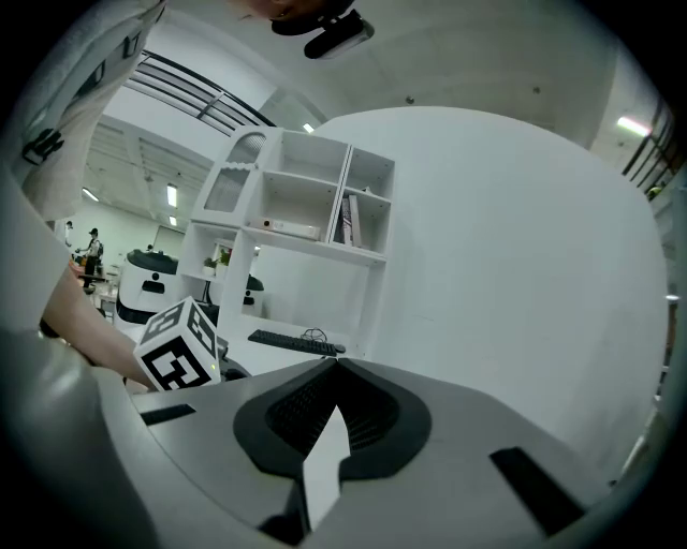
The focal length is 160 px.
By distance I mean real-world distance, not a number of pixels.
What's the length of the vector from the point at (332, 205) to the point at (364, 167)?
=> 32.6 centimeters
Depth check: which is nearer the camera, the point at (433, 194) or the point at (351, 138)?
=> the point at (433, 194)
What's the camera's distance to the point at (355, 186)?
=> 96.8 centimeters
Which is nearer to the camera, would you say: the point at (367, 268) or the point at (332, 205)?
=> the point at (332, 205)
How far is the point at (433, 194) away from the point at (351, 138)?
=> 118.5 centimeters
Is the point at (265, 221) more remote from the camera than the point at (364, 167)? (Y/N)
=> N
